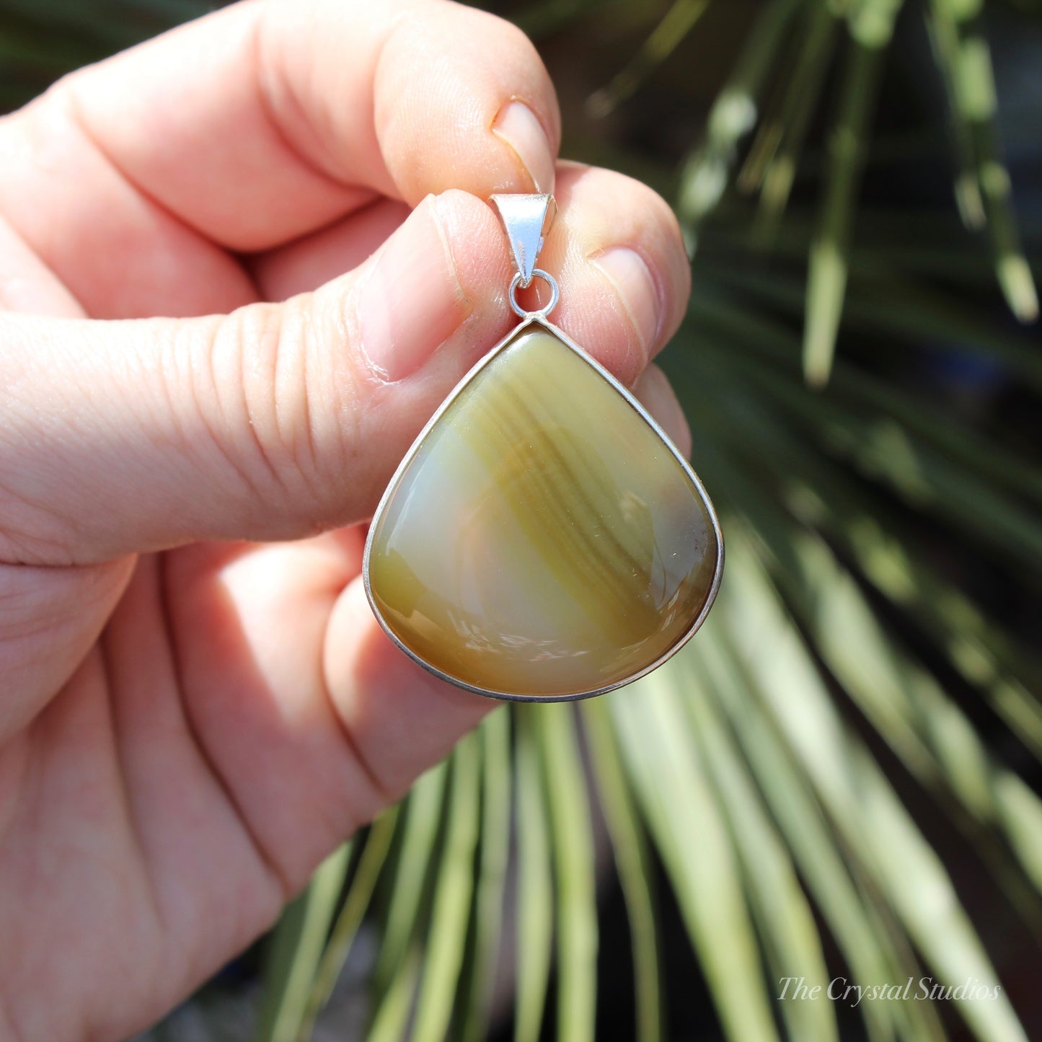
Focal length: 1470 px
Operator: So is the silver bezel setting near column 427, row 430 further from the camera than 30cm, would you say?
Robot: no
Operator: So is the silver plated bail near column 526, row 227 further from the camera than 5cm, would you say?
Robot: yes
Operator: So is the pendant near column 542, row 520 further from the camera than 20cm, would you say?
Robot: no
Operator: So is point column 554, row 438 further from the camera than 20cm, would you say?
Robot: no
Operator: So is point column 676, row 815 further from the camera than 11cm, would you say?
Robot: yes
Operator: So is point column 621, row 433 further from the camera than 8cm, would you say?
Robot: yes
